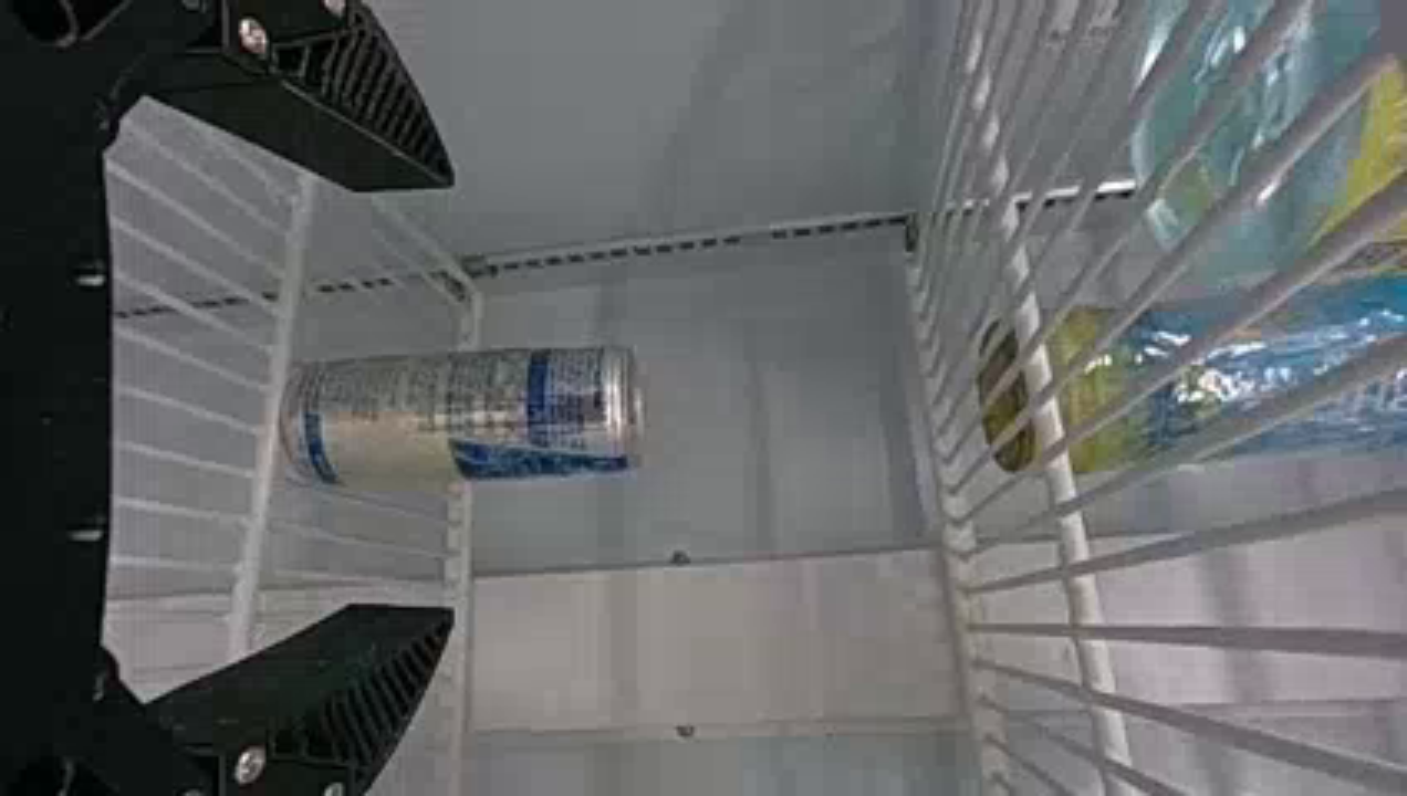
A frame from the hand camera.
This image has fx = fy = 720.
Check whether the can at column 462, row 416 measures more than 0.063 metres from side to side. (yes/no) No
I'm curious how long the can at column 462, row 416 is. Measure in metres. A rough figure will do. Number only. 0.13
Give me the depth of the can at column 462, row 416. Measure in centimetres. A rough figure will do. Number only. 27
